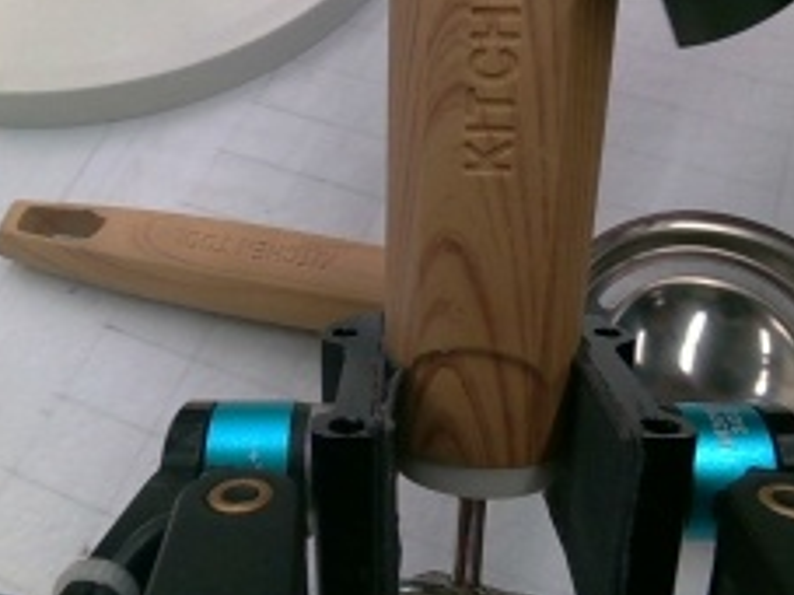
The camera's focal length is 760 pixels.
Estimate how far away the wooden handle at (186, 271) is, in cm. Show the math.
Real size ≈ 2.1 cm
Opposite edges: (181, 307), (196, 217)
Size in pixels = √((196 - 181)² + (307 - 217)²) = 91 px
Depth = focal length × real size / size in pixels = 760 × 2.1 / 91 = 17.5 cm
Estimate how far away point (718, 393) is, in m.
0.158
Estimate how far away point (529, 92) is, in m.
0.073
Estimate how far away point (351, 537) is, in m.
0.073
